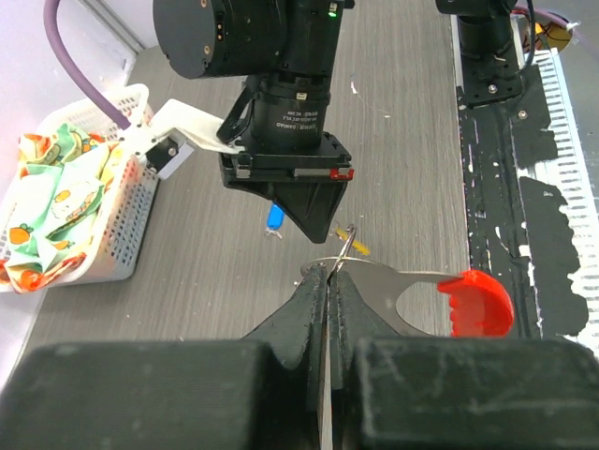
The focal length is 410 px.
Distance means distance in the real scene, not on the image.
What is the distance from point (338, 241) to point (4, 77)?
674 mm

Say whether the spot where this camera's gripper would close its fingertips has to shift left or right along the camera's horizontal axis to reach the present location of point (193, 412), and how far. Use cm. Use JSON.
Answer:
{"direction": "left", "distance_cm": 1.8}

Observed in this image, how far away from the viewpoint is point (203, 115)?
0.996ft

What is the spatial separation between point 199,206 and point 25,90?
423mm

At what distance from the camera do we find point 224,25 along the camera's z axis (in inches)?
8.28

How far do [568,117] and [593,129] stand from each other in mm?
32

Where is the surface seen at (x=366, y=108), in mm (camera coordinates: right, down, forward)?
(100, -173, 595)

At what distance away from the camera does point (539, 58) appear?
49.9cm

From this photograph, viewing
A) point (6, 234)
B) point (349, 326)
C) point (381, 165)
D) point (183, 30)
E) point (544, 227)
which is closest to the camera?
point (349, 326)

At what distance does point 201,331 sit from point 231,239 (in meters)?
0.134

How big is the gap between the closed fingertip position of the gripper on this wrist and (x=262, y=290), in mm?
398

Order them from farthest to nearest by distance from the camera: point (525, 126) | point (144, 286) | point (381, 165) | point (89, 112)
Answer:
point (89, 112) > point (144, 286) > point (381, 165) > point (525, 126)

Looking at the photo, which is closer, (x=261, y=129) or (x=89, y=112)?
(x=261, y=129)

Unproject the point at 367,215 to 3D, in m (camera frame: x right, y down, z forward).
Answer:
(0.088, -0.013, 0.514)

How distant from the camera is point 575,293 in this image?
36.8cm

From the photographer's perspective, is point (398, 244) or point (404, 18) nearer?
point (398, 244)

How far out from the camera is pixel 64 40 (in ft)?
2.817

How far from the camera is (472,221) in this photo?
448 millimetres

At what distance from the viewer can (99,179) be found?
2.359ft

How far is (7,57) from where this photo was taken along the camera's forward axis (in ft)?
2.490

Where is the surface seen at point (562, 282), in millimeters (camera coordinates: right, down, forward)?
(260, 57, 377)

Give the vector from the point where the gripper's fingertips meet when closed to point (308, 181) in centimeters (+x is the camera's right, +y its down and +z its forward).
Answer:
(-0.3, -5.2, 16.2)

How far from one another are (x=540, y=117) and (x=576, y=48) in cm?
11.4

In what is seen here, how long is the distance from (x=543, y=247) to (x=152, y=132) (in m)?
0.382

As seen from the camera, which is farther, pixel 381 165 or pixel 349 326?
pixel 381 165

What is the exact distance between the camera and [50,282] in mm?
545

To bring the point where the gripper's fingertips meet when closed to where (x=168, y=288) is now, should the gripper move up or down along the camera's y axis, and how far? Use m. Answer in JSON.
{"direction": "down", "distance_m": 0.075}
